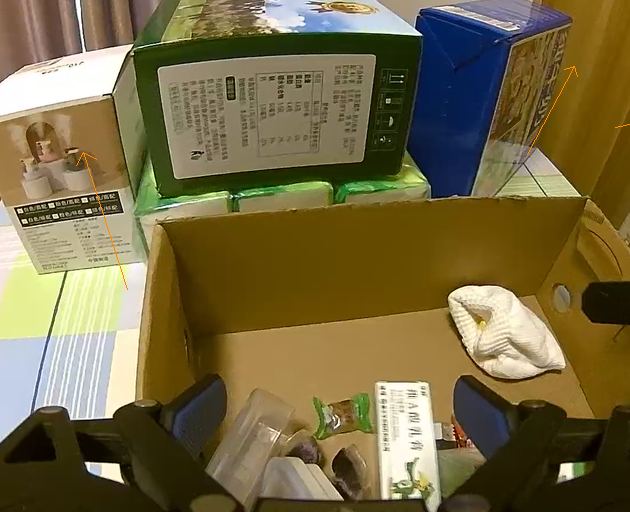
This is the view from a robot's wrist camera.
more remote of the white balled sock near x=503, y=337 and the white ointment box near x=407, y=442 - The white balled sock
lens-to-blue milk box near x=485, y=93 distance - 344 mm
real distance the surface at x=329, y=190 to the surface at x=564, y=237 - 211 mm
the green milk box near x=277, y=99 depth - 294 mm
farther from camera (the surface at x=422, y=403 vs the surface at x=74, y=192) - The surface at x=74, y=192
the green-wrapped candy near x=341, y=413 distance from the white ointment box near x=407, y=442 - 54 mm
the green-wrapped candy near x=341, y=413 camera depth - 301 mm
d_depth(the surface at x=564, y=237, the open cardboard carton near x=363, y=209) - 53 mm
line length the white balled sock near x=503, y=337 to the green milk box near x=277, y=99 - 247 mm
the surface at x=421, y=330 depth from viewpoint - 367 mm
